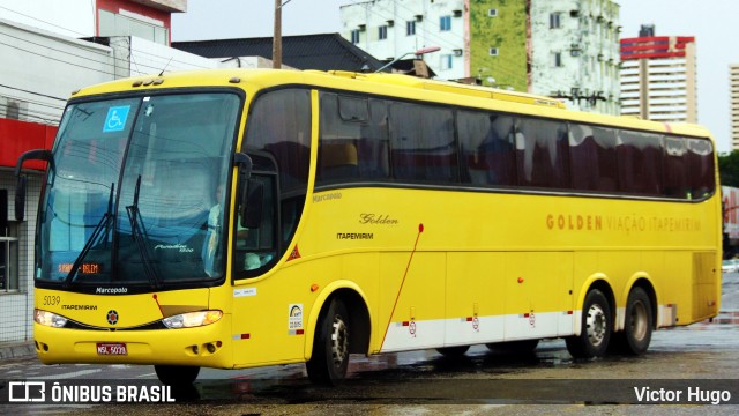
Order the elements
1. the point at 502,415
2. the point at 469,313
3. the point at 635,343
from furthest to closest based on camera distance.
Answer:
the point at 635,343 > the point at 469,313 > the point at 502,415

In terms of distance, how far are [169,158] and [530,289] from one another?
6.87m

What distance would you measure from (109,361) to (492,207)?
640cm

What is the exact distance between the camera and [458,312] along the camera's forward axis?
1697 cm

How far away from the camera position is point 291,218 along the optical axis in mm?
14055

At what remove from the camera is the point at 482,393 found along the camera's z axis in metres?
14.3

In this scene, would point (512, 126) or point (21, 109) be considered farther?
point (21, 109)

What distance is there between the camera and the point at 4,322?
1064 inches

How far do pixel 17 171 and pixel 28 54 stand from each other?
1523cm

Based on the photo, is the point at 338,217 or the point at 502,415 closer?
the point at 502,415

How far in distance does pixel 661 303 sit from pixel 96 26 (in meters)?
21.2

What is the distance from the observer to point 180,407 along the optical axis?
1296 cm

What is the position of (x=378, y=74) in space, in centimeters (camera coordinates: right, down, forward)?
(11, -164, 1686)

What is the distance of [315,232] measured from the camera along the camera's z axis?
1444cm

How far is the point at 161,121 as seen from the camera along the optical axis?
44.7ft

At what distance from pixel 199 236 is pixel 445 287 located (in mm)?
4598

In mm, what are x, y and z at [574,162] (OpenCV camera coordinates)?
(2971, -661, 19844)

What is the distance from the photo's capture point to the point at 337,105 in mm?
15094

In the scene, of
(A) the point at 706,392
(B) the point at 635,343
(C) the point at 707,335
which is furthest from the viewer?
(C) the point at 707,335

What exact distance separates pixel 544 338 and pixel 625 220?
302 centimetres

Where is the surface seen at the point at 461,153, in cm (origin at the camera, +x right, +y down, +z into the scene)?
(115, -69, 1719)

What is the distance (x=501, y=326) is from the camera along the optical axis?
17875 mm

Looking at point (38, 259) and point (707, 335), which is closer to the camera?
point (38, 259)
